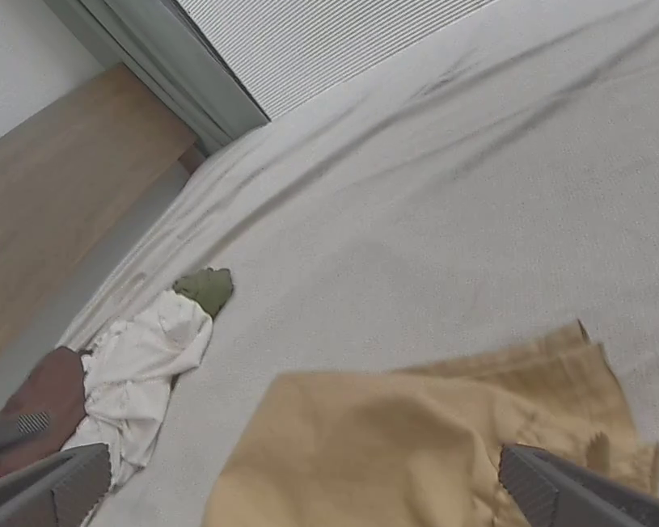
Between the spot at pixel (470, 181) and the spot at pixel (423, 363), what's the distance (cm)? 19.3 cm
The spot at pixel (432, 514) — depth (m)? 0.170 m
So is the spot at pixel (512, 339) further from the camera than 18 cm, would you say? yes
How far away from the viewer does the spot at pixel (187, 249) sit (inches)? 29.9 in
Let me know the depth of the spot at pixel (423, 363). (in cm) 27.1 cm
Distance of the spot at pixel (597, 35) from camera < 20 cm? no
